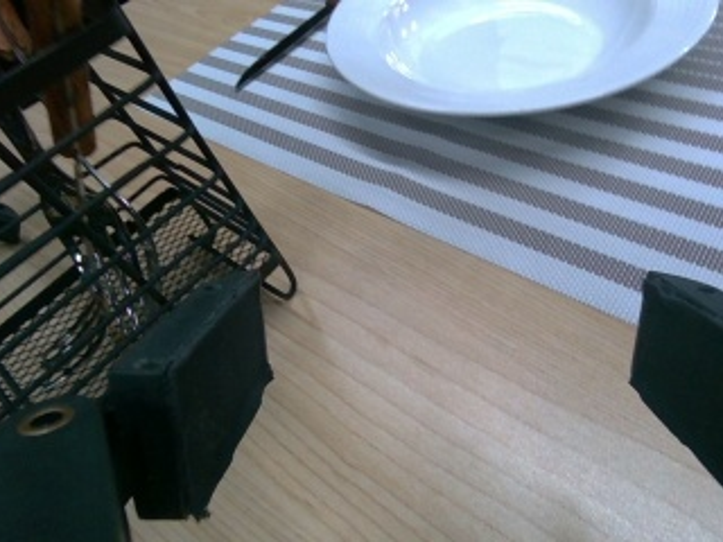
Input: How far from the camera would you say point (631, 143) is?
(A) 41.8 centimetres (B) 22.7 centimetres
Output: (B)
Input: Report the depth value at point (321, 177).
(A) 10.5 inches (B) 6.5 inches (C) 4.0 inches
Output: (A)
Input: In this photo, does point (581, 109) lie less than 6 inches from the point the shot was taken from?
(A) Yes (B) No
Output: (B)
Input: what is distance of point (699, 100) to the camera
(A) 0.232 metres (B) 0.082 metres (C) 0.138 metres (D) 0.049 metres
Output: (A)
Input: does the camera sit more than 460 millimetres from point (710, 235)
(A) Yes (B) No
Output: (B)
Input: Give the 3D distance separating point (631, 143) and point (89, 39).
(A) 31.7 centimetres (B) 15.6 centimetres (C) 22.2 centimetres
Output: (C)
